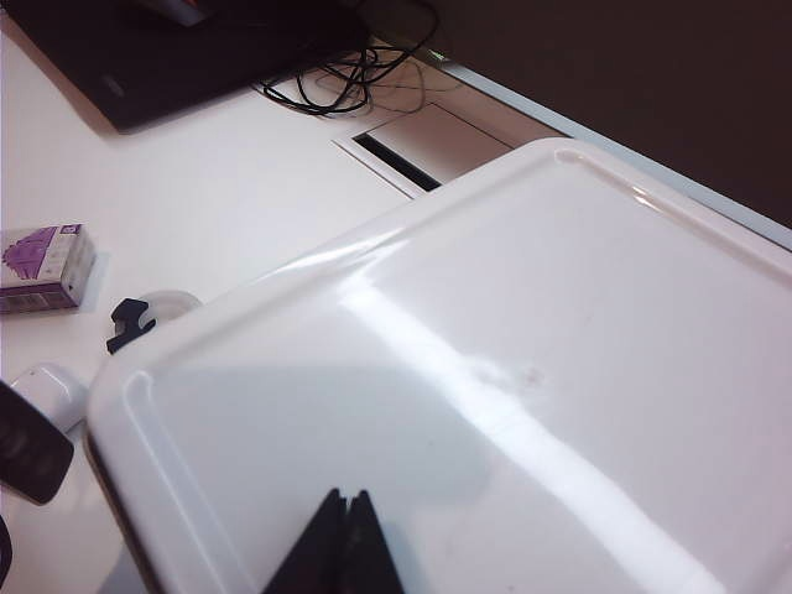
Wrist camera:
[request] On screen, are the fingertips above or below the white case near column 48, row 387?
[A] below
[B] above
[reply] A
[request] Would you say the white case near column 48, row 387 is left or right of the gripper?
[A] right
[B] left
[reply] B
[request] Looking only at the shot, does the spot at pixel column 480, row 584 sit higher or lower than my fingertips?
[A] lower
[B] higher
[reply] A
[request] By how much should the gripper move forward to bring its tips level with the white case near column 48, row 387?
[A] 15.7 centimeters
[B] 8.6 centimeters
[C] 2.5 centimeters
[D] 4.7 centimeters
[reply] A
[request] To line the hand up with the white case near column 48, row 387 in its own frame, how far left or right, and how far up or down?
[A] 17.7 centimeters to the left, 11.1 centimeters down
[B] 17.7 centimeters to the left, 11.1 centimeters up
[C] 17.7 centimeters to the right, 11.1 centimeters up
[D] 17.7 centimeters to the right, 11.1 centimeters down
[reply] A
